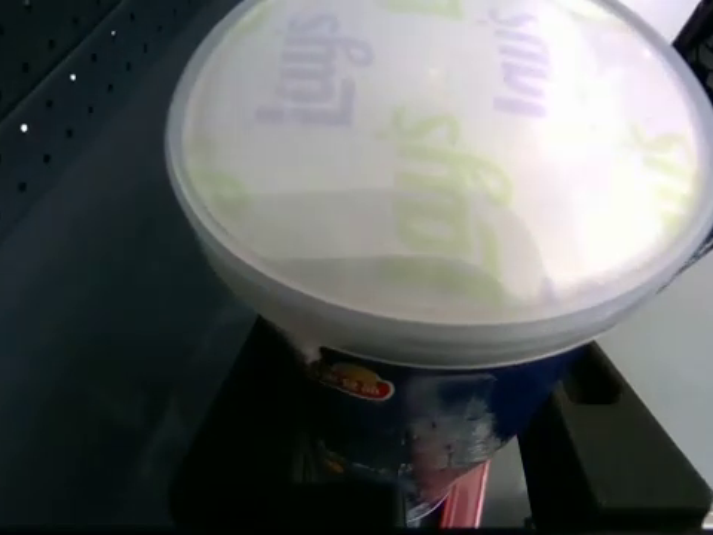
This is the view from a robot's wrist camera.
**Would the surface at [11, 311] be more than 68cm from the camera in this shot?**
No.

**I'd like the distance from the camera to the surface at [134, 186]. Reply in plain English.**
In camera coordinates, the surface at [134, 186] has a depth of 33.5cm.

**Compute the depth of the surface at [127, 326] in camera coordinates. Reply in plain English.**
The distance from the camera to the surface at [127, 326] is 27.6cm.

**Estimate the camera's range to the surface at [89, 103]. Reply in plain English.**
The distance between the lens and the surface at [89, 103] is 36.2cm.

